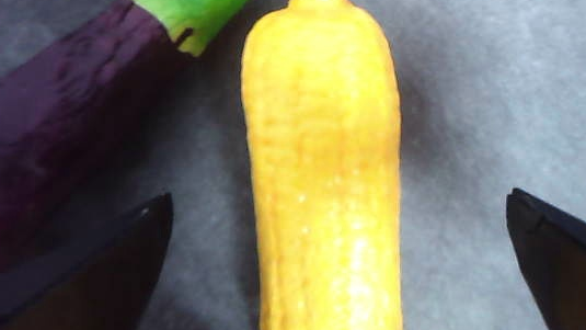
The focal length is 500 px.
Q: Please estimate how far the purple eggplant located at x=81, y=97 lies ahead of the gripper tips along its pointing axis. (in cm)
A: 1.0 centimeters from the fingertips.
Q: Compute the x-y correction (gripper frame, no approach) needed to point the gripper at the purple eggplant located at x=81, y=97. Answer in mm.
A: In the gripper frame, pointing the fingers straight at the purple eggplant located at x=81, y=97 calls for a shift of 69 millimeters left and 28 millimeters up.
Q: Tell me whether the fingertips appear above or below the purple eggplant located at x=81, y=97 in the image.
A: The fingertips appear below the purple eggplant located at x=81, y=97 in the image.
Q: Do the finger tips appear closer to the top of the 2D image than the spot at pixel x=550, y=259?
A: Yes.
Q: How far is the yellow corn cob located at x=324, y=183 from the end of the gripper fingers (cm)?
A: The fingertips are 1.1 centimeters from the yellow corn cob located at x=324, y=183.
